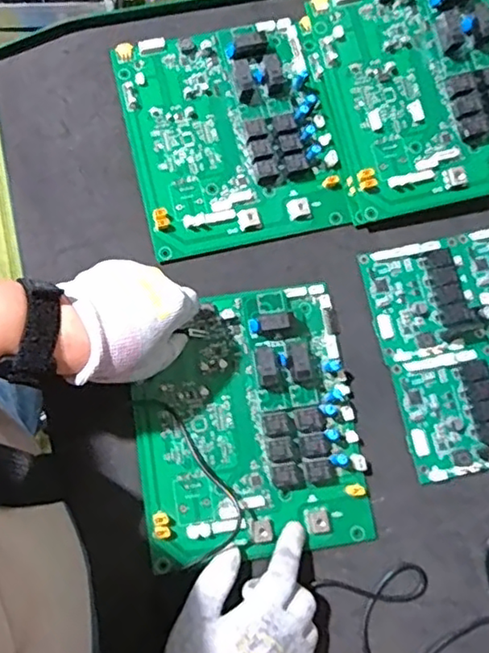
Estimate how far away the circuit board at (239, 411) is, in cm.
46.0
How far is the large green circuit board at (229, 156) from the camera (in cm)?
51.9
